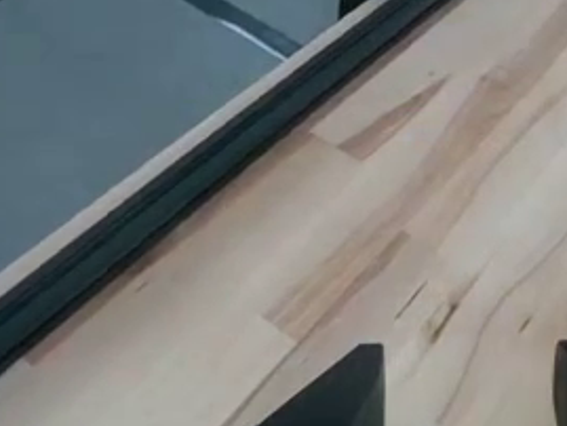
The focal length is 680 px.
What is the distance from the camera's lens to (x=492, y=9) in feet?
1.654

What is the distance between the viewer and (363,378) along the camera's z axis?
8.8 cm

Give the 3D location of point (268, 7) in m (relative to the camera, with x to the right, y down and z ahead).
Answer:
(-0.029, -0.534, 1.848)

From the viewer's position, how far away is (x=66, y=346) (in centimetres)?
34.2

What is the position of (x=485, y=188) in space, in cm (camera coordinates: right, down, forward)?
(12.1, -1.5, 39.8)

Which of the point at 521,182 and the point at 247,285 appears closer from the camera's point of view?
the point at 247,285

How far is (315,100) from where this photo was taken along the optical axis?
0.438 metres

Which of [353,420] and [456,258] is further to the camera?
[456,258]

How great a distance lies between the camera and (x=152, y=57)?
1.739m

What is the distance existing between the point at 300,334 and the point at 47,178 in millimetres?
1283

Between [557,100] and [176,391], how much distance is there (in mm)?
307

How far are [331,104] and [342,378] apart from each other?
0.365m

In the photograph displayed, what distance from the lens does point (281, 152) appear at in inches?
16.44

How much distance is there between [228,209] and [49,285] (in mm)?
98

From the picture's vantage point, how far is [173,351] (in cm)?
33.9

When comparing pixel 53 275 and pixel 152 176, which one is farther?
pixel 152 176

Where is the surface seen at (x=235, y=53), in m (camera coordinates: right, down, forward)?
(-0.108, -0.386, 1.741)

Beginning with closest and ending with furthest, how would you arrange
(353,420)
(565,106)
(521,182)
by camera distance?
1. (353,420)
2. (521,182)
3. (565,106)

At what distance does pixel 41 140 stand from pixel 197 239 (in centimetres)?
130.3

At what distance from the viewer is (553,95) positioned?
44.7cm

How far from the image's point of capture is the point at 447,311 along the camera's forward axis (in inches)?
13.66

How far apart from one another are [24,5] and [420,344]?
1778 mm

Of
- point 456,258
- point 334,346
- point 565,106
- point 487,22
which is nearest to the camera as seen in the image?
point 334,346
